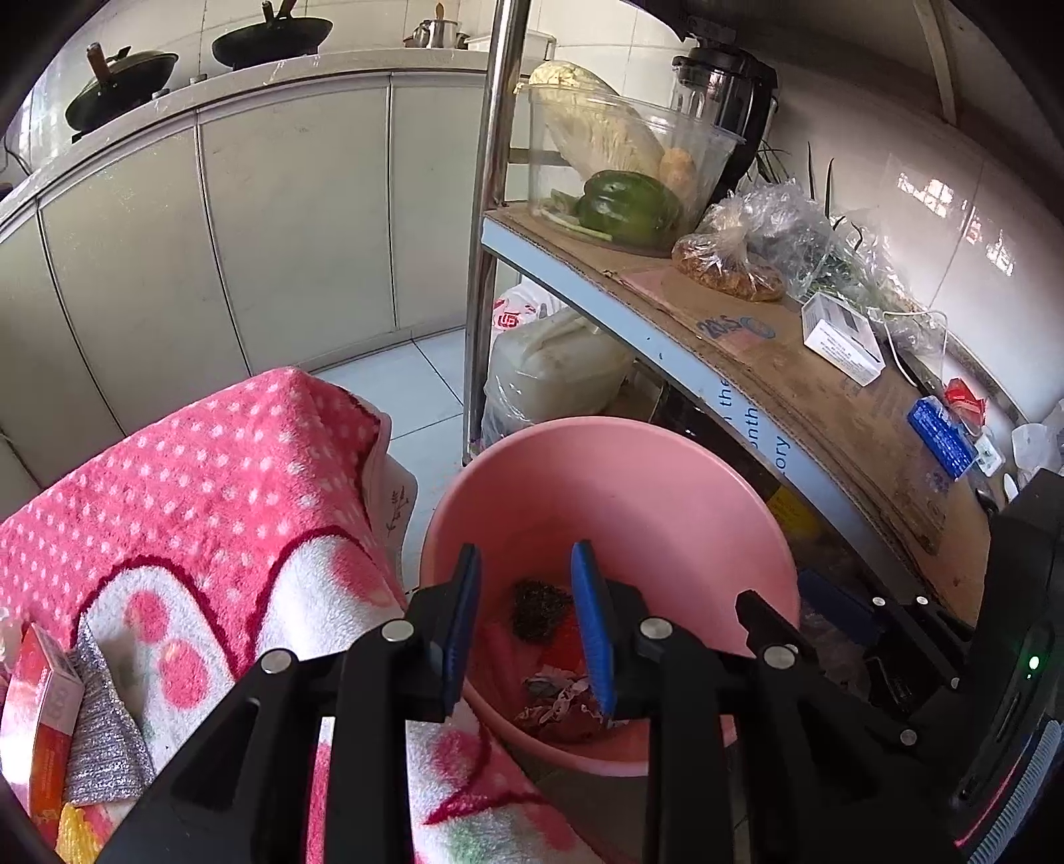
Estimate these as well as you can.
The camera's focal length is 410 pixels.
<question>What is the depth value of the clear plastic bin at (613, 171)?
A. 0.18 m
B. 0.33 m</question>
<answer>B.</answer>
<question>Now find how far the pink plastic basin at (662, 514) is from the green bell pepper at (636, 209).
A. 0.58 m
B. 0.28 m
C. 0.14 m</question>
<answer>B.</answer>
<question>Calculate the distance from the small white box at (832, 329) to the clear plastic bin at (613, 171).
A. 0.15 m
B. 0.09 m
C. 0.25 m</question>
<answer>C.</answer>
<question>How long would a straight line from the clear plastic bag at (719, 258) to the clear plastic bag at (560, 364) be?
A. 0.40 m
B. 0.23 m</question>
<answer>B.</answer>
